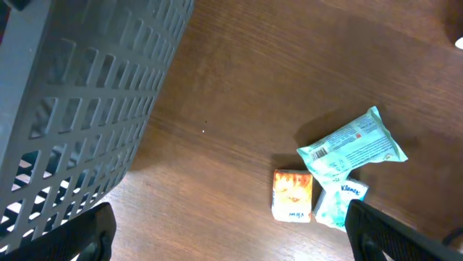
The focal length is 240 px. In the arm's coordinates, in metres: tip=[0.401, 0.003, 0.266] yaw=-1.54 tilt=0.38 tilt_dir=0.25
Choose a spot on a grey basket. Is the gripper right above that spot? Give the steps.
Grey basket: pixel (87, 50)
Spot straight below the gripper: (247, 138)
Error right in the picture ≈ -0.108 m
Error up in the picture ≈ 0.083 m
Picture right, in the arm's axes = (cos(yaw), sin(yaw)) = (cos(-1.54), sin(-1.54)) = (0.031, -1.000)
Picture up, in the arm's axes = (-sin(yaw), cos(yaw)) = (1.000, 0.031)
Move = error right * picture right + error up * picture up = -0.108 * (0.031, -1.000) + 0.083 * (1.000, 0.031) = (0.080, 0.111) m
Goal = tip + move = (0.401, 0.003) + (0.080, 0.111) = (0.481, 0.114) m
Distance to move = sqrt(0.080^2 + 0.111^2) = 0.137 m
Lined up (within 0.02 m)? 0.137 >= 0.02, so no
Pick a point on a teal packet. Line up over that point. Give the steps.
Teal packet: pixel (360, 144)
Spot straight below the gripper: (247, 138)
Error right in the picture ≈ 0.156 m
Error up in the picture ≈ -0.001 m
Picture right, in the arm's axes = (cos(yaw), sin(yaw)) = (cos(-1.54), sin(-1.54)) = (0.031, -1.000)
Picture up, in the arm's axes = (-sin(yaw), cos(yaw)) = (1.000, 0.031)
Move = error right * picture right + error up * picture up = 0.156 * (0.031, -1.000) + (-0.001) * (1.000, 0.031) = (0.004, -0.156) m
Goal = tip + move = (0.401, 0.003) + (0.004, -0.156) = (0.405, -0.153) m
Distance to move = sqrt(0.004^2 + (-0.156)^2) = 0.156 m
Lined up before the move (within 0.02 m)? 0.156 >= 0.02, so no
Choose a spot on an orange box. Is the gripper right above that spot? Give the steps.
Orange box: pixel (291, 202)
Spot straight below the gripper: (247, 138)
Error right in the picture ≈ 0.068 m
Error up in the picture ≈ -0.091 m
Picture right, in the arm's axes = (cos(yaw), sin(yaw)) = (cos(-1.54), sin(-1.54)) = (0.031, -1.000)
Picture up, in the arm's axes = (-sin(yaw), cos(yaw)) = (1.000, 0.031)
Move = error right * picture right + error up * picture up = 0.068 * (0.031, -1.000) + (-0.091) * (1.000, 0.031) = (-0.089, -0.071) m
Goal = tip + move = (0.401, 0.003) + (-0.089, -0.071) = (0.312, -0.068) m
Distance to move = sqrt((-0.089)^2 + (-0.071)^2) = 0.114 m
Lined up (within 0.02 m)? 0.114 >= 0.02, so no
